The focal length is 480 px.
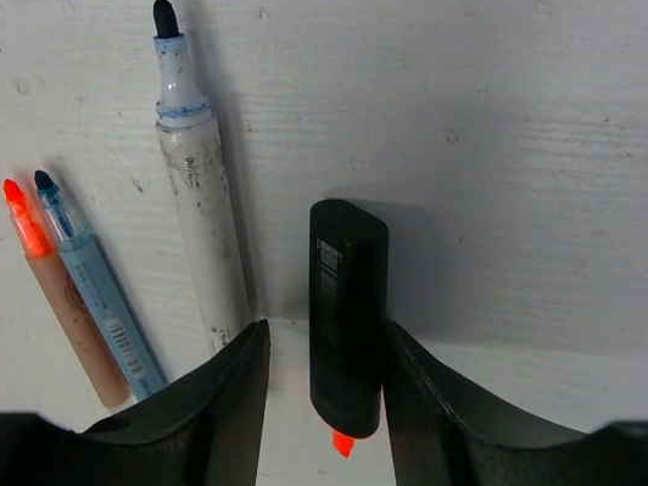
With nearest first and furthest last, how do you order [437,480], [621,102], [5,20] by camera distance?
1. [437,480]
2. [621,102]
3. [5,20]

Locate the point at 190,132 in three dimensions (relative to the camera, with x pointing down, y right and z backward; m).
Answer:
(-0.026, -0.031, -0.110)

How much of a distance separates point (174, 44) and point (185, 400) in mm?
74

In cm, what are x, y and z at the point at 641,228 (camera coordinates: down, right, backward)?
(-0.3, 7.5, -11.2)

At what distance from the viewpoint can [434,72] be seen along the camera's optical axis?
4.05 inches

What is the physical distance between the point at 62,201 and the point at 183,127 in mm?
59

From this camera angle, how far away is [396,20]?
3.88 inches

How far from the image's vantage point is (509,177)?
112 millimetres

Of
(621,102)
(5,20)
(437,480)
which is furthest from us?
(5,20)

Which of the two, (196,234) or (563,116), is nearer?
(563,116)

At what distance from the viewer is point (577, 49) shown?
94mm

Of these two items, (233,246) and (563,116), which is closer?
(563,116)

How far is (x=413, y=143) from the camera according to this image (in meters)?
0.113

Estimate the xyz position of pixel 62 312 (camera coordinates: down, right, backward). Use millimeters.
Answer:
(24, -91, -167)

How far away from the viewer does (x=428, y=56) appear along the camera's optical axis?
101 millimetres

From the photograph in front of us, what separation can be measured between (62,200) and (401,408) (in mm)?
114

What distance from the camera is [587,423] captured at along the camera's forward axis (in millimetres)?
153

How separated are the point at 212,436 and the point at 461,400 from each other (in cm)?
4.3

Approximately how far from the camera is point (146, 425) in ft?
0.233

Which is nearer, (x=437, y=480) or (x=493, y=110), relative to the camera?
(x=437, y=480)

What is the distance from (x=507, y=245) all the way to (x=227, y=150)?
77 mm

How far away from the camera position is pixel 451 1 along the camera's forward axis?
0.094 metres

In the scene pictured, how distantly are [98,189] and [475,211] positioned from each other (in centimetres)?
10.9
